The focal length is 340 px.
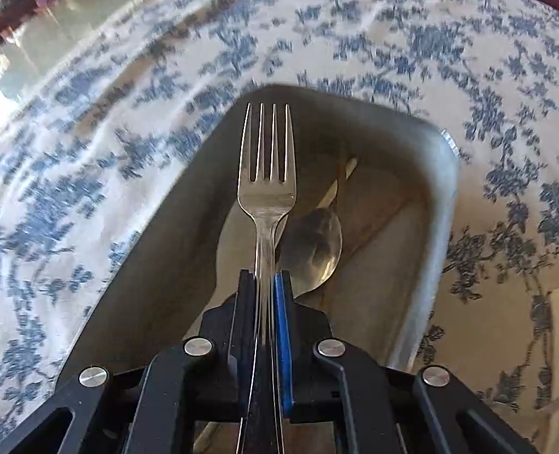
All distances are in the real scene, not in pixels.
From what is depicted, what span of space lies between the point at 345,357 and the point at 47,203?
0.254 m

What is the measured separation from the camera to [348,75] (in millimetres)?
259

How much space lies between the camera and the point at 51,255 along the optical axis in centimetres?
20.1

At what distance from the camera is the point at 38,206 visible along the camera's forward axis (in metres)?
0.224

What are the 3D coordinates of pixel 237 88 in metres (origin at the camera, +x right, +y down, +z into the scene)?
(-0.034, -0.114, 0.262)

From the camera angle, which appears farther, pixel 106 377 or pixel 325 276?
pixel 325 276

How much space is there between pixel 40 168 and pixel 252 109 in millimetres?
215

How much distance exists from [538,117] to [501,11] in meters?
0.232

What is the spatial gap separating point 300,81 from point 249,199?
15.6 centimetres

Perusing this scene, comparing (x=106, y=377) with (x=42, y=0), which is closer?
(x=106, y=377)

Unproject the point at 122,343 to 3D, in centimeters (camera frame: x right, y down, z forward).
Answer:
(-7.4, 5.8, 14.3)

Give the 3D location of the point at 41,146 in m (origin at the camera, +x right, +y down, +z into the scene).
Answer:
(-0.230, -0.074, 0.260)

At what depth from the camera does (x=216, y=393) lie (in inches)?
2.82

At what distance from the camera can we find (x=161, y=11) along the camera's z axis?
1.208 feet

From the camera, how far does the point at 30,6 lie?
1024 millimetres

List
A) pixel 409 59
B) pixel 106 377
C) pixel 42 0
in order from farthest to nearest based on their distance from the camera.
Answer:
pixel 42 0 > pixel 409 59 > pixel 106 377

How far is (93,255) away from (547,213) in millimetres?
312

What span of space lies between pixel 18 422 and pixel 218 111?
0.905 feet

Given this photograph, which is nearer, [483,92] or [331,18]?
[483,92]

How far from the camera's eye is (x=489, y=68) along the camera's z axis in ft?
0.839

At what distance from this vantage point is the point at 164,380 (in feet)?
0.226

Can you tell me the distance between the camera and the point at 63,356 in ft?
0.543

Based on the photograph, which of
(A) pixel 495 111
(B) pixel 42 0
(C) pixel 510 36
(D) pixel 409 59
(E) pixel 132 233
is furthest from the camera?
(B) pixel 42 0
